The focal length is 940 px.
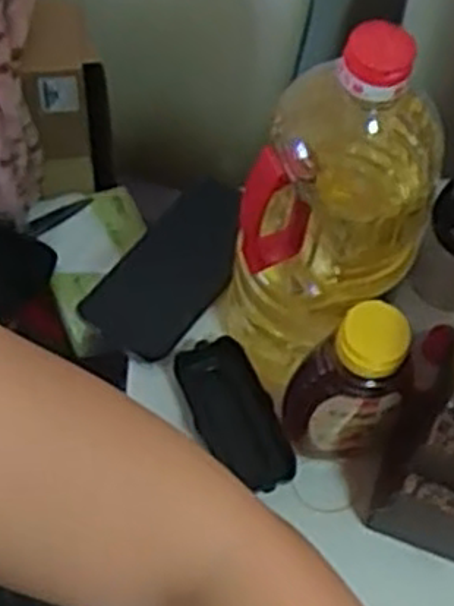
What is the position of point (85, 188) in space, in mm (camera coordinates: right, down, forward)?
(-132, -107, 869)

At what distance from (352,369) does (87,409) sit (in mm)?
217

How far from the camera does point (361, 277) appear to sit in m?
0.57

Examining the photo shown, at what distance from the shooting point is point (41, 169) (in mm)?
793

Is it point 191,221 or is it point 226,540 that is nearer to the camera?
point 226,540

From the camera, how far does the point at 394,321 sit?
1.744 ft

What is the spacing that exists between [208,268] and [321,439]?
15.1 cm

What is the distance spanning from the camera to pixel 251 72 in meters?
0.88

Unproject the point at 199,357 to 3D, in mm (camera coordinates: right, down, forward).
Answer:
(-19, 38, 660)

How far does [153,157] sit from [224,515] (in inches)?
24.16

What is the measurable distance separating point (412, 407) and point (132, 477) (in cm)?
30.0

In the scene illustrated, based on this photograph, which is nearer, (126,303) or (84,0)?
(126,303)

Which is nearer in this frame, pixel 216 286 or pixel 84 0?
pixel 216 286

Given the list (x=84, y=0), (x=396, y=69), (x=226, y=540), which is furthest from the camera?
(x=84, y=0)

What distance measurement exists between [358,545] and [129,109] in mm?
498

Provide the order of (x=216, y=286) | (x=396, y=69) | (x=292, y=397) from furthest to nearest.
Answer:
(x=216, y=286), (x=292, y=397), (x=396, y=69)

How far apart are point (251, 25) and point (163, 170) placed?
18.9 cm

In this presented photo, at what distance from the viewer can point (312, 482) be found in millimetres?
645

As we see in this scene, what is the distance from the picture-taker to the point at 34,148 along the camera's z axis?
2.545ft

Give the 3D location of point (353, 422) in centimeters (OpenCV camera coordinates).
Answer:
(7.8, 7.4, 58.6)

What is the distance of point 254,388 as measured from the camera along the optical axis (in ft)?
2.17

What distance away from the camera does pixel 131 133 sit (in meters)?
0.94

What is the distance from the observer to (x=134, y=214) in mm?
861
